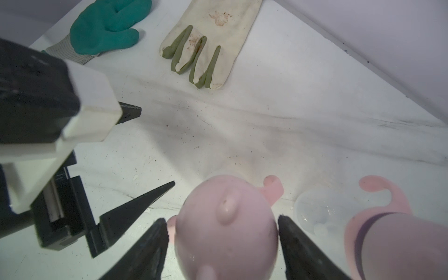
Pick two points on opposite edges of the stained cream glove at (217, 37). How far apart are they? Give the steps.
Real size ≈ 13.4 cm
Edge pixels: (179, 20), (240, 48)
Apparent size = sqrt((240 - 179)^2 + (48 - 20)^2) = 67 px
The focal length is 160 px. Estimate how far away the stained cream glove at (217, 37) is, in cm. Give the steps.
Distance from the camera = focal length * real size / apparent size = 160 * 13.4 / 67 = 32.0 cm
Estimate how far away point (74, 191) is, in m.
0.130
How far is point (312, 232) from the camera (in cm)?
24.4
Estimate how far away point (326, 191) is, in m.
0.255
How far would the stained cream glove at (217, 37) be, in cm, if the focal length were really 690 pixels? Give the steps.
Distance from the camera = focal length * real size / apparent size = 690 * 13.4 / 67 = 138.0 cm
